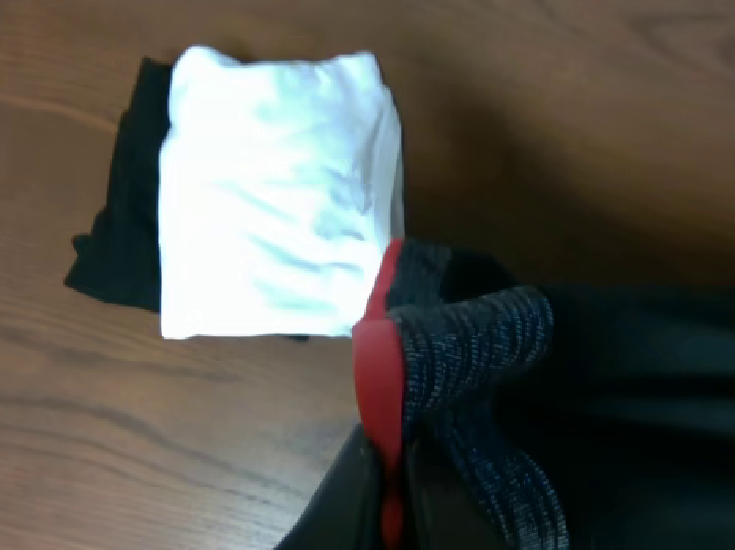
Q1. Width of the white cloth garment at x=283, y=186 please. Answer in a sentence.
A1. Edge to edge, the white cloth garment at x=283, y=186 spans 7.4 in.

